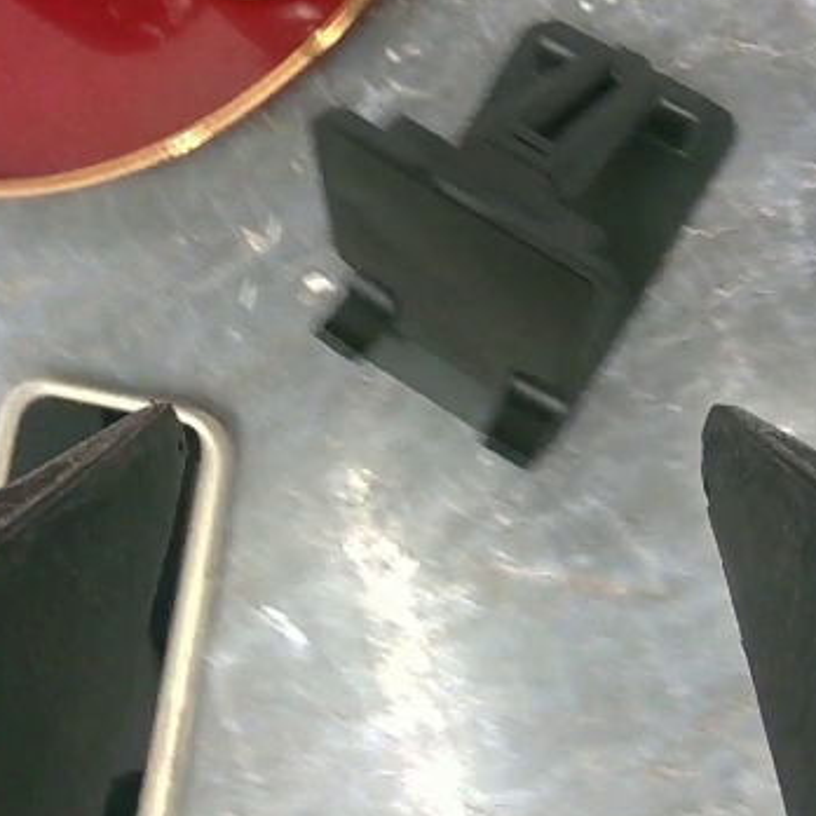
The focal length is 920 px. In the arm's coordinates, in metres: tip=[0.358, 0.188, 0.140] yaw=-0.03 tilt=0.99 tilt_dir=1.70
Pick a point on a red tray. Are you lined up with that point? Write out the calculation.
Red tray: at (48, 66)
Going straight down, the gripper lands at: (526, 417)
Error right in the image ≈ -0.161 m
Error up in the image ≈ 0.115 m
Image right, in the arm's axes = (cos(yaw), sin(yaw)) = (cos(-0.03), sin(-0.03)) = (1.000, -0.030)
Image up, in the arm's axes = (-sin(yaw), cos(yaw)) = (0.030, 1.000)
Move = error right × image right + error up × image up = -0.161 × (1.000, -0.030) + 0.115 × (0.030, 1.000) = (-0.158, 0.120) m
Target = tip + move = (0.358, 0.188) + (-0.158, 0.120) = (0.200, 0.308) m
Length of the move = √((-0.158)² + 0.120²) = 0.198 m
Lined up (within 0.02 m)? 0.198 ≥ 0.02, so no
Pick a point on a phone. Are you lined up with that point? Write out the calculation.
Phone: at (48, 416)
Going straight down, the gripper lands at: (526, 417)
Error right in the image ≈ -0.153 m
Error up in the image ≈ -0.001 m
Image right, in the arm's axes = (cos(yaw), sin(yaw)) = (cos(-0.03), sin(-0.03)) = (1.000, -0.030)
Image up, in the arm's axes = (-sin(yaw), cos(yaw)) = (0.030, 1.000)
Move = error right × image right + error up × image up = -0.153 × (1.000, -0.030) + (-0.001) × (0.030, 1.000) = (-0.153, 0.004) m
Target = tip + move = (0.358, 0.188) + (-0.153, 0.004) = (0.205, 0.192) m
Length of the move = √((-0.153)² + 0.004²) = 0.153 m
Lined up (within 0.02 m)? 0.153 ≥ 0.02, so no
